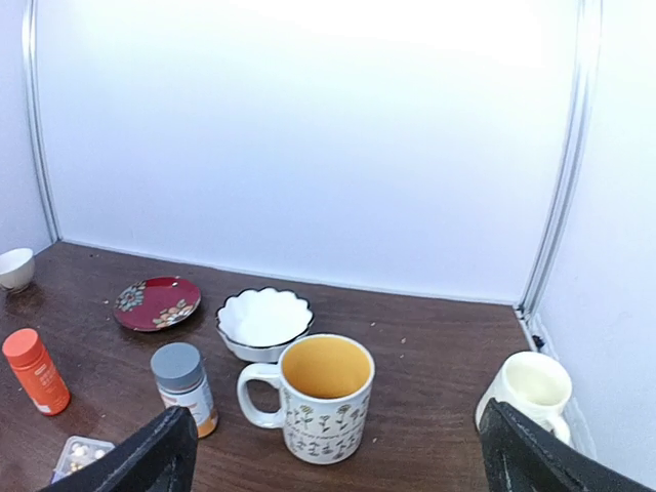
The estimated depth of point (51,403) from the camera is 302 millimeters.
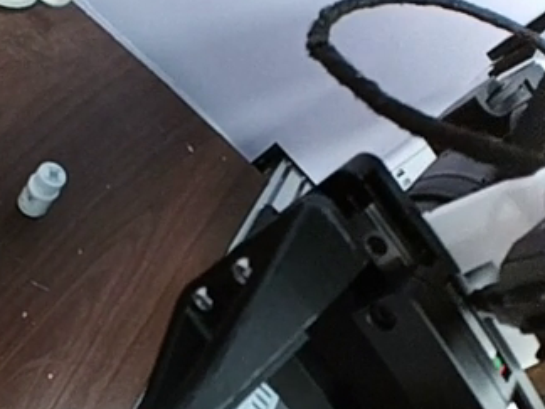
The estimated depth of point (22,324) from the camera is 418 millimeters.
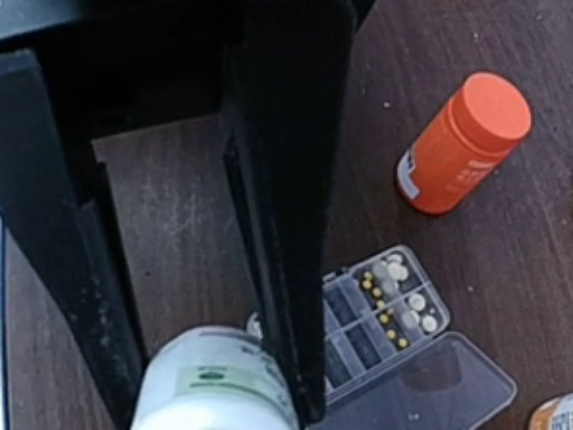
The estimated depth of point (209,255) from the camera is 414 millimeters.
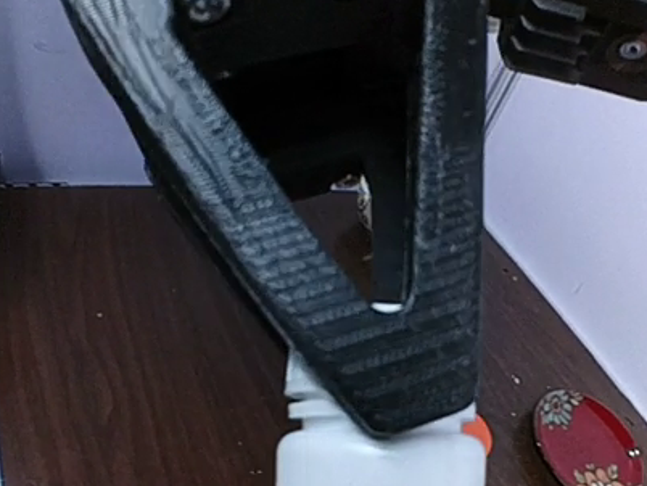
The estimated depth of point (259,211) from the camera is 66 millimeters.
